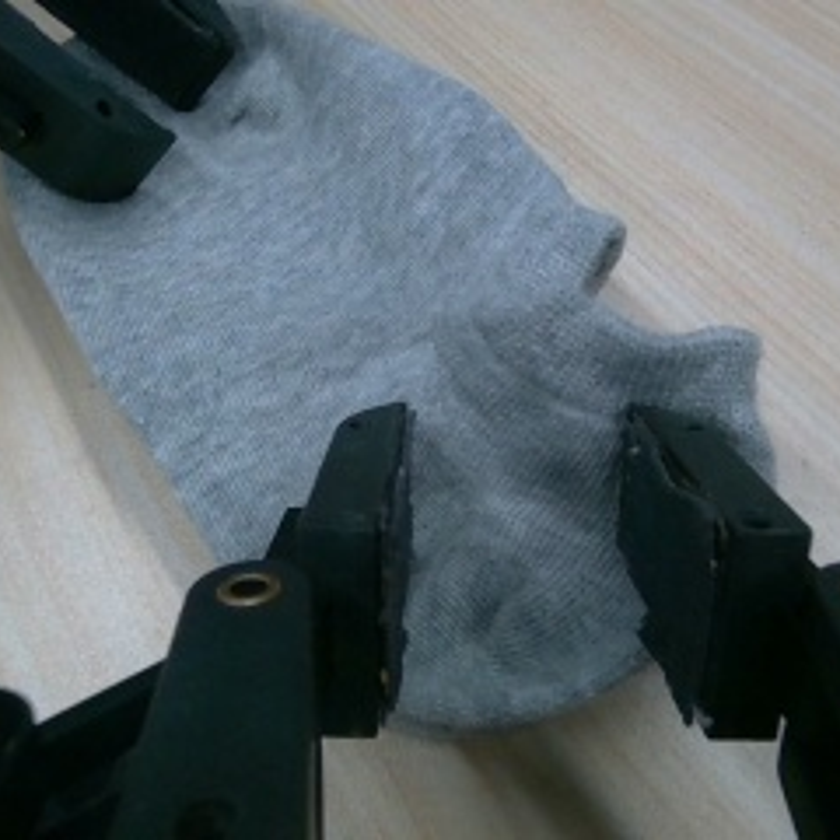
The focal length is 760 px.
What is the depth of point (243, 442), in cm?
10.9
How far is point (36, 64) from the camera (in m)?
0.13
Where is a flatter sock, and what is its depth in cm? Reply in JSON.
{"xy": [351, 260], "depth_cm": 12.9}
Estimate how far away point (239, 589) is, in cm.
6.6
